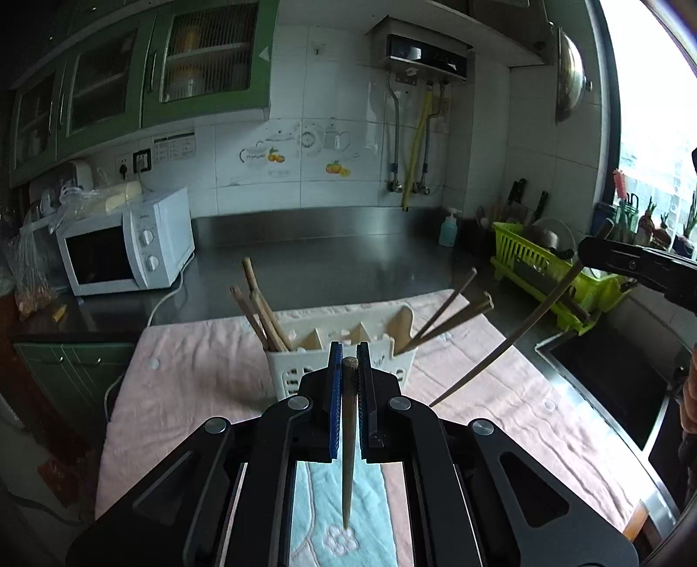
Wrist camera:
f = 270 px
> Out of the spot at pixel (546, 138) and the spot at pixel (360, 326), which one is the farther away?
spot at pixel (546, 138)
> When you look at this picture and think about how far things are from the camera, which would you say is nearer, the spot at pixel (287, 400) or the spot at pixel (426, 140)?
spot at pixel (287, 400)
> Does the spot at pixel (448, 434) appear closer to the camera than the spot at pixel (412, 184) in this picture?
yes
